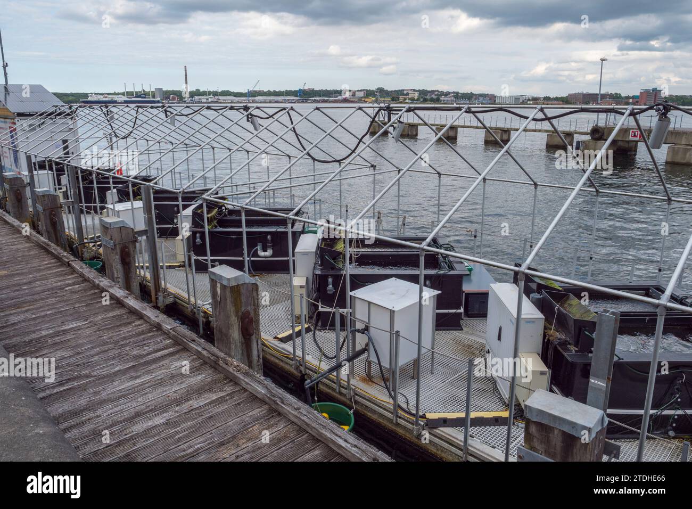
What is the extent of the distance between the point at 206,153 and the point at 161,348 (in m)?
50.9

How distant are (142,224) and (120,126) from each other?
740cm

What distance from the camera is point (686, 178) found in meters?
46.8

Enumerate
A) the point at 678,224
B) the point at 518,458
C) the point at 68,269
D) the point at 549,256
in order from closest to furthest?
the point at 518,458, the point at 68,269, the point at 549,256, the point at 678,224

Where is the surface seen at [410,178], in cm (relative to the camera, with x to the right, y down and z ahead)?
(611, -716, 4741)

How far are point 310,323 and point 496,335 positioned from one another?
437 centimetres

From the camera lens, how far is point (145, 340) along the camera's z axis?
7.66 m

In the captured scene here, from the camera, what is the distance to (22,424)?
4699mm

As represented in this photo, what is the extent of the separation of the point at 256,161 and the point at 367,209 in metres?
48.1

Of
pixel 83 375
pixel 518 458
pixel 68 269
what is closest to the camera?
pixel 518 458

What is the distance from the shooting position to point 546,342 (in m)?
9.05

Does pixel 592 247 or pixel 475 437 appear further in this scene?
pixel 592 247

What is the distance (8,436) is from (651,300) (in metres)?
6.65

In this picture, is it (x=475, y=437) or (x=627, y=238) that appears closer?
(x=475, y=437)

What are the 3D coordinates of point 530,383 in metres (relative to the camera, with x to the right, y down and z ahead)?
(3.06, 2.12, 8.30)

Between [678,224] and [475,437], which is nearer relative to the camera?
[475,437]

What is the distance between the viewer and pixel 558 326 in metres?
9.11

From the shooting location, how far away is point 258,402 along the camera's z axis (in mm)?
5926

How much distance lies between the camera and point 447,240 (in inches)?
1085

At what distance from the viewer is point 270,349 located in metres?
11.0

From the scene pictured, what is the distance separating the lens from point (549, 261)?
23719mm

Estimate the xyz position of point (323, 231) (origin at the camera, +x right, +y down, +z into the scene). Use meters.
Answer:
(-0.62, -0.63, 14.09)

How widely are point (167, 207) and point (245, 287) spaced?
15.8m
